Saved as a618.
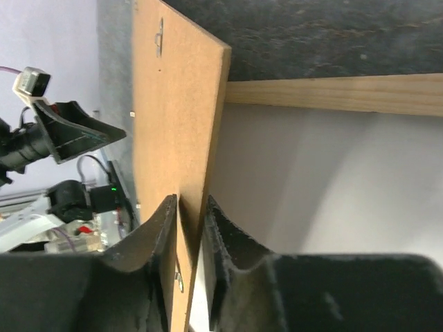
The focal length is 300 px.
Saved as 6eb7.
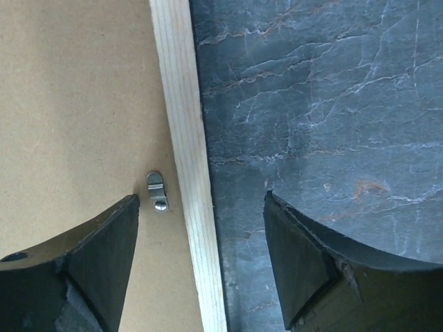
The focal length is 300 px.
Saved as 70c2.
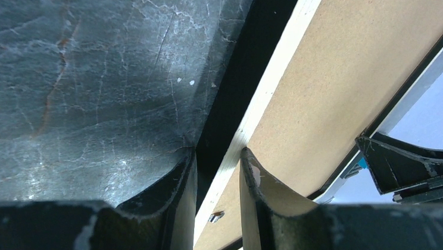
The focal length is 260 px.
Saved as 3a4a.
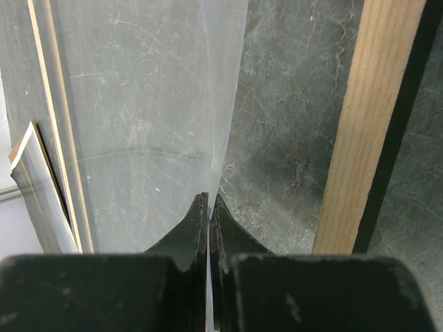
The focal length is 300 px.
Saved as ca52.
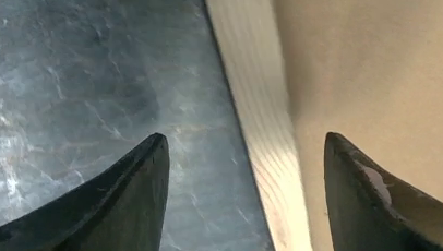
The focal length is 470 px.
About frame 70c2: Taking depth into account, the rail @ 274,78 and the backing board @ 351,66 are 5.0 inches apart.
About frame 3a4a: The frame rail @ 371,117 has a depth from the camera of 4.1 inches.
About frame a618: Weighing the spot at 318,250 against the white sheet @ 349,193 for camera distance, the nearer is the white sheet @ 349,193.
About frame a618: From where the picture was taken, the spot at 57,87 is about 29.7 inches away.
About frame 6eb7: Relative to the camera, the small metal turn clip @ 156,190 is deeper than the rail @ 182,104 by 0.9 inches.
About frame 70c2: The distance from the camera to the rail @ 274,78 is 4.7 inches.
